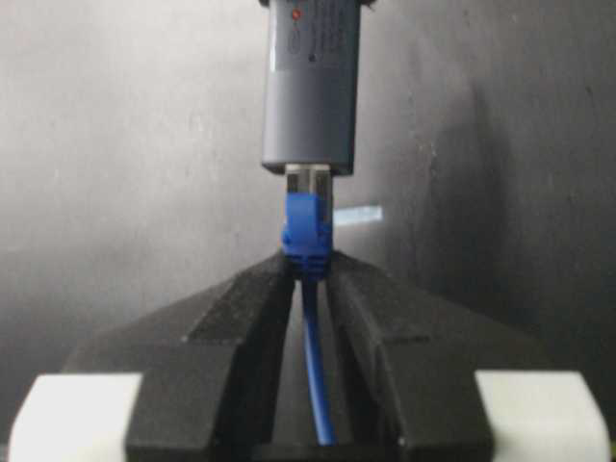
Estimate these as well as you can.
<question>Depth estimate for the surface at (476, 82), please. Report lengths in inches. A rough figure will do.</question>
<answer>Roughly 9 inches from the viewpoint.</answer>
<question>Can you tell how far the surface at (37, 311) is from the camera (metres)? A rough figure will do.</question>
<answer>0.23 metres.</answer>
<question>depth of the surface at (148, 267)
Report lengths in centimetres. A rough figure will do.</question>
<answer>Its depth is about 22 centimetres.</answer>
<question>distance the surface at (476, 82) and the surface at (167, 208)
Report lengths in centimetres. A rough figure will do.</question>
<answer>Close to 12 centimetres.</answer>
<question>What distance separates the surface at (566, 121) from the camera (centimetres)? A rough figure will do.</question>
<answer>Close to 21 centimetres.</answer>
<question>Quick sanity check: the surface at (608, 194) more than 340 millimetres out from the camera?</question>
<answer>No.</answer>
